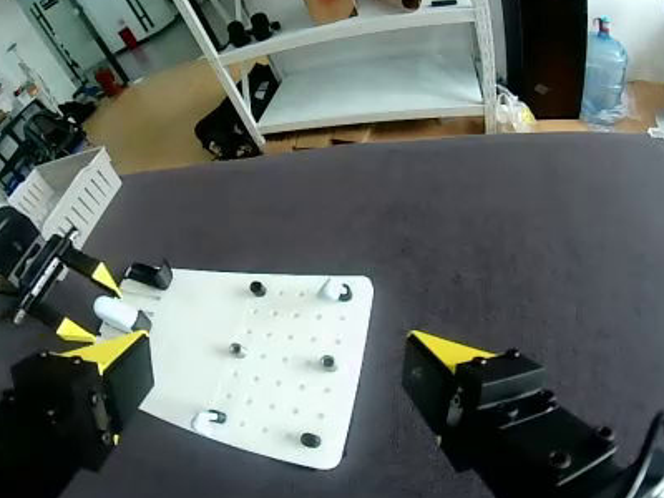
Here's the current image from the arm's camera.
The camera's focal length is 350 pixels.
spatial distance the board at <276, 377> to the surface at <394, 402> (meters) = 0.09
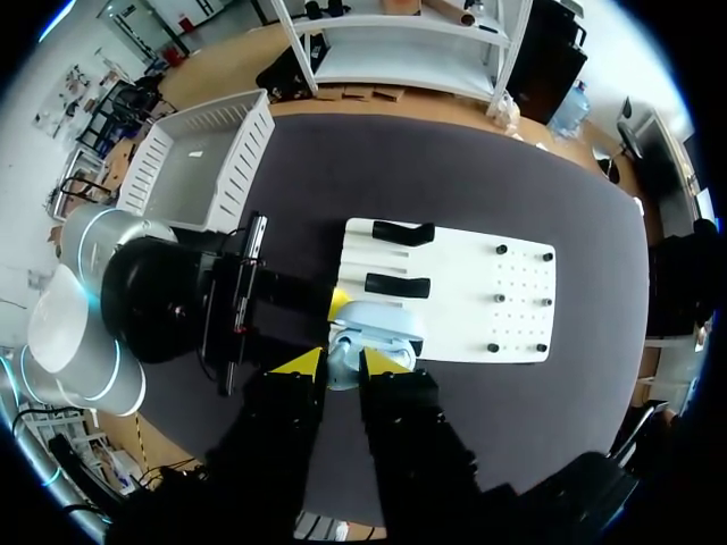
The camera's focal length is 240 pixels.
spatial distance the surface at <341, 277> to the case at <377, 323> (meters) = 0.17
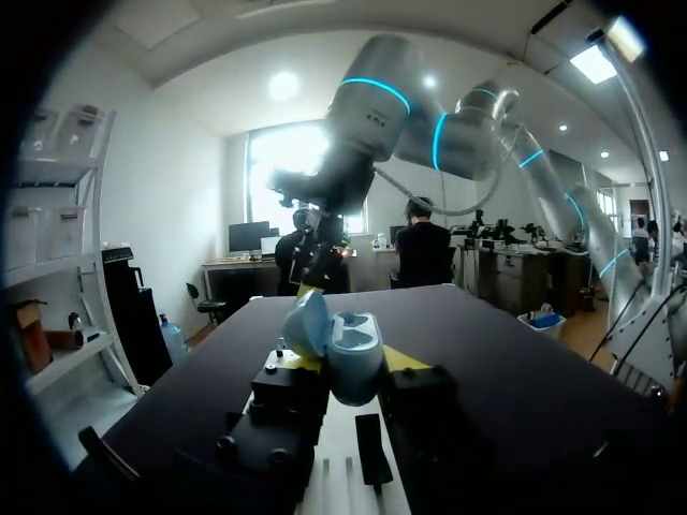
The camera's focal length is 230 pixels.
spatial distance the case at <352, 341> to the surface at <243, 166> (meters) = 3.19
